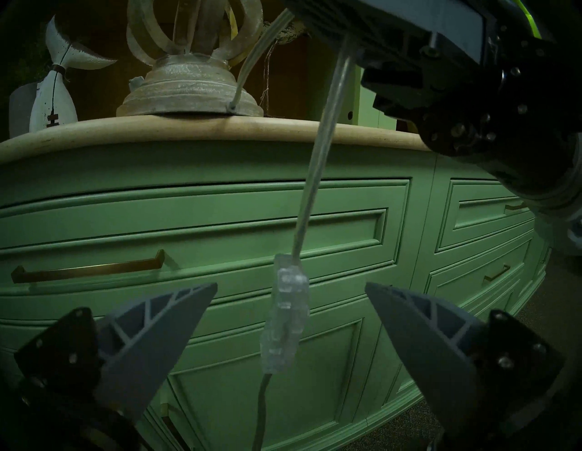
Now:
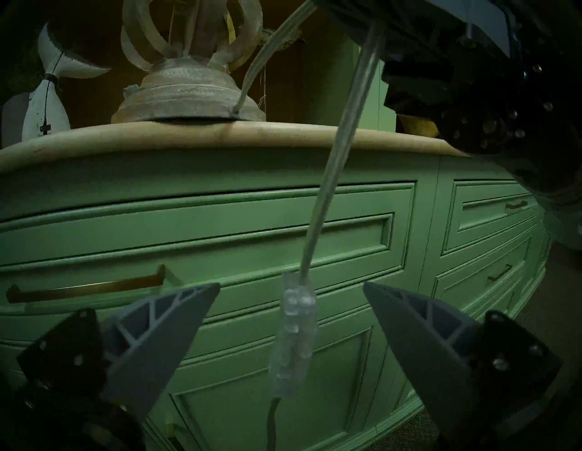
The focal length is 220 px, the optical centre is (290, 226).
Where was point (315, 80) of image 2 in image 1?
[318, 74]
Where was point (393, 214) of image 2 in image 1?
[386, 209]
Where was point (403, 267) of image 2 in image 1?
[396, 262]
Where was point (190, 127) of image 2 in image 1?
[189, 121]
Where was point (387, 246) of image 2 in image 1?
[379, 240]
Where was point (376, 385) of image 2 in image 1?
[367, 377]
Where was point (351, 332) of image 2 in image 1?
[341, 323]
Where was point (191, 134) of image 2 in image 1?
[190, 127]
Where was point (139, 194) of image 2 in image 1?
[141, 183]
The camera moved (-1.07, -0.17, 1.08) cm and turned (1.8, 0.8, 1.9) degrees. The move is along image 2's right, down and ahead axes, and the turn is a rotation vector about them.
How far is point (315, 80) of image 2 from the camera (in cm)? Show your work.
In image 1: (318, 74)
Lens distortion: too large to triangulate
Depth ≈ 47.2 cm
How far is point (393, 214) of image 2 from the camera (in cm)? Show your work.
In image 1: (386, 209)
Lens distortion: small
Corrected for the turn = (386, 209) rotated by (-1.8, -0.8, -1.9) degrees = (382, 213)
Parallax in x = 382 - 393 = -11 px
Pixels from centre = 382 - 290 = 92 px
Depth = (focal length * move right - pixels from centre * move ahead) / parallax = (220 * (-1.07) - 92 * 1.08) / (-11) = (-235.4 - 99.36) / (-11) = -334.76 / (-11) = 30.4 cm
